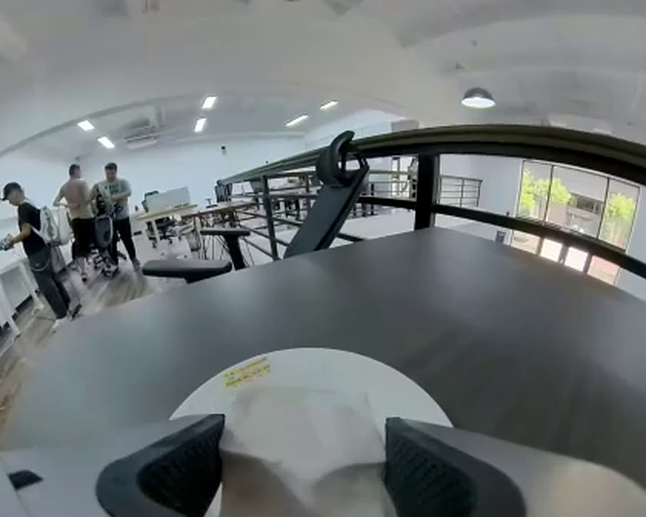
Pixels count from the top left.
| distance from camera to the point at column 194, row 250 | 3.65 metres. |
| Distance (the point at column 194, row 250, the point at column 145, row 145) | 4.54 metres. |
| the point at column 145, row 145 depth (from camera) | 5.43 metres. |
